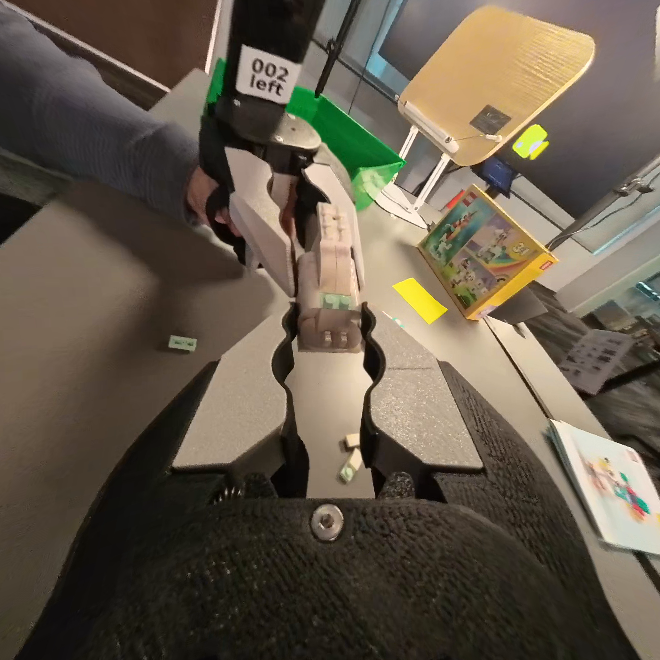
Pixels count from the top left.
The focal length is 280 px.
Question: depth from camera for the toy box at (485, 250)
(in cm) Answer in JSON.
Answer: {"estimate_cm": 44.8}

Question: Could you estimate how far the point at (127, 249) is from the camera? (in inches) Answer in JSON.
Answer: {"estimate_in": 8.7}

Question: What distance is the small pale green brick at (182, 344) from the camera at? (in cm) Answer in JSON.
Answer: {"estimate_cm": 18.9}

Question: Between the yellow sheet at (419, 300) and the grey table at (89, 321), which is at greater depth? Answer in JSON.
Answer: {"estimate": "yellow sheet"}

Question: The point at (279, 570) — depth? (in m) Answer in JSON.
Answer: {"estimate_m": 0.044}

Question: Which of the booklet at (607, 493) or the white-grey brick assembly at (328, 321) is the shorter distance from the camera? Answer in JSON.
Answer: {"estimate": "white-grey brick assembly"}

